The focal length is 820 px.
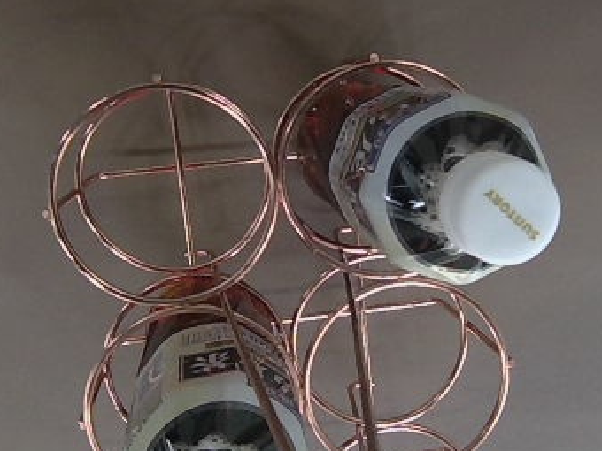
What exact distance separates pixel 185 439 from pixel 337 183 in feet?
0.361

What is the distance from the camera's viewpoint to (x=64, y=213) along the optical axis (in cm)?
43.6

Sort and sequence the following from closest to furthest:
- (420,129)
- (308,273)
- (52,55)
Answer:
(420,129) < (52,55) < (308,273)

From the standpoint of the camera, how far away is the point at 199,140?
1.406ft

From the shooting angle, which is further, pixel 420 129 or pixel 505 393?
pixel 505 393

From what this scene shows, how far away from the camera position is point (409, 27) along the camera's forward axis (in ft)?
1.366

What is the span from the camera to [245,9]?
1.351ft

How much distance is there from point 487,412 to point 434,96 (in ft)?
0.873

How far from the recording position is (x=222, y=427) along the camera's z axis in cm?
26.9

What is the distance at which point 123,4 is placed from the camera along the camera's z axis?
16.11 inches

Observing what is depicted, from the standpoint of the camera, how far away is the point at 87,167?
16.95 inches

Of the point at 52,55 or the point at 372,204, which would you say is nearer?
the point at 372,204

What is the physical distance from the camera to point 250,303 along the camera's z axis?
1.297ft

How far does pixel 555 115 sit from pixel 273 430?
255 millimetres

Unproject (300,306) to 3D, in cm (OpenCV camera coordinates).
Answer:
(0.0, 4.4, 44.9)

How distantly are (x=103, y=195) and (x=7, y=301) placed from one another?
0.262 feet

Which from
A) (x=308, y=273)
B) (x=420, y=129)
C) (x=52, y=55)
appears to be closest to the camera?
(x=420, y=129)

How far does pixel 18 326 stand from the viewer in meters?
0.452

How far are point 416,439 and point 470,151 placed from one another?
0.924 ft

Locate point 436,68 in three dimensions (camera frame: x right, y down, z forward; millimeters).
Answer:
(70, -81, 421)

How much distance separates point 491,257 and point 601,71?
0.241 m

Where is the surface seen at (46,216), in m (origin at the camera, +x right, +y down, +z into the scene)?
(-0.133, -0.005, 0.436)
